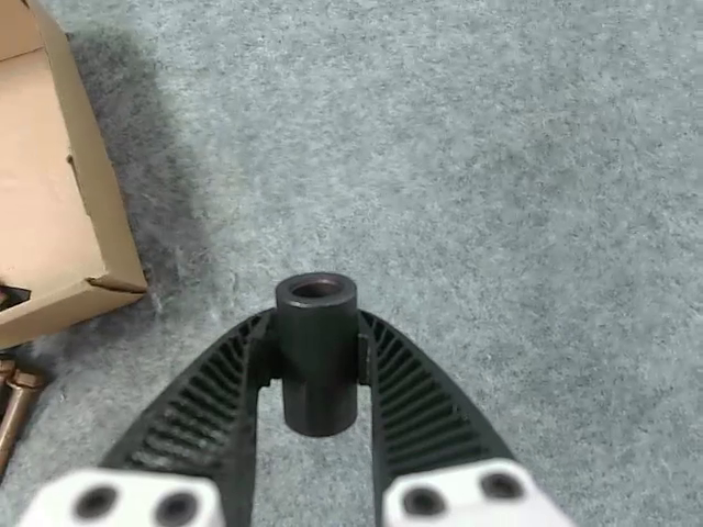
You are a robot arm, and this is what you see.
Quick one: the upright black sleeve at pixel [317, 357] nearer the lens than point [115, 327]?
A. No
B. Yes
B. Yes
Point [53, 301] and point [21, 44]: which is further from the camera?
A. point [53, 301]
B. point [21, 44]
B. point [21, 44]
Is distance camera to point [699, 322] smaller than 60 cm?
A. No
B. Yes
B. Yes
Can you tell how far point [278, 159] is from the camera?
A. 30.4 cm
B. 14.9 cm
A. 30.4 cm
